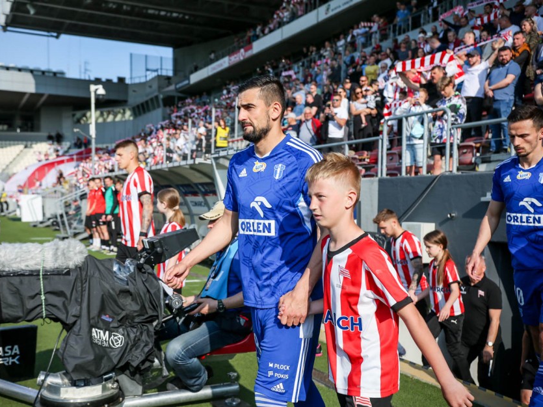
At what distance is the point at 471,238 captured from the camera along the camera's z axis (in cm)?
638

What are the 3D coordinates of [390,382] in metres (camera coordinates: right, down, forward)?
(0.55, 0.82, 2.30)

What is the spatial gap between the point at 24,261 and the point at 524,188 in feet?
11.0

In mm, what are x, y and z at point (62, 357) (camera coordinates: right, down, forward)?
(-1206, 893, 2851)

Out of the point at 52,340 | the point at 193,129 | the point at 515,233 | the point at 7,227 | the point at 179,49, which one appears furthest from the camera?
the point at 179,49

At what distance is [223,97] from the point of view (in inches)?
1104

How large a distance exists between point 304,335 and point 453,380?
76 cm

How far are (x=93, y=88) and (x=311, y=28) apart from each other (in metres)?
10.8

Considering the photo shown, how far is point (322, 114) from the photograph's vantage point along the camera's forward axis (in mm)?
11418

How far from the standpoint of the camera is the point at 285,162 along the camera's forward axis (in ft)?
8.81

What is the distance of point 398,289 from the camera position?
7.16ft

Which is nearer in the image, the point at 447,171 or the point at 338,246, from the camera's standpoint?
the point at 338,246

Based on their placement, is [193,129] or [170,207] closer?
[170,207]

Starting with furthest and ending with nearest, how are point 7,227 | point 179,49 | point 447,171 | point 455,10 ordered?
point 179,49 > point 7,227 > point 455,10 > point 447,171

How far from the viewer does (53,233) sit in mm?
19912

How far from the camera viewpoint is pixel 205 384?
4237mm

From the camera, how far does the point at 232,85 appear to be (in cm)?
3219

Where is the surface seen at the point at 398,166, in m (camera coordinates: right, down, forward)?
(2.18, -0.63, 8.61)

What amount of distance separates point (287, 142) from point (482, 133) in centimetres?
620

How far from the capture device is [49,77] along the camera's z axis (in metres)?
47.5

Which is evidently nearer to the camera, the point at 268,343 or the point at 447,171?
the point at 268,343

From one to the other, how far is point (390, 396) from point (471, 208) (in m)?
4.65

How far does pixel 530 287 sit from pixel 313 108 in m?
8.25
